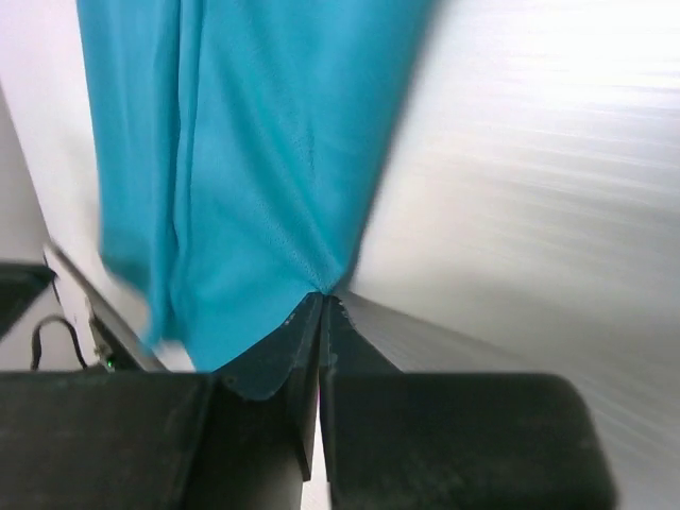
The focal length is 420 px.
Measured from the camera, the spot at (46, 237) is 62.0 centimeters away.
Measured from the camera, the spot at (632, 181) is 7.9 centimeters away.
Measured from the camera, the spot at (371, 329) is 14.7 centimeters away.
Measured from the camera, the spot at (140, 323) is 38.9 centimeters away.
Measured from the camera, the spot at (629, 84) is 7.5 centimeters away.
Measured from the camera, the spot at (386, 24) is 10.4 centimeters away.
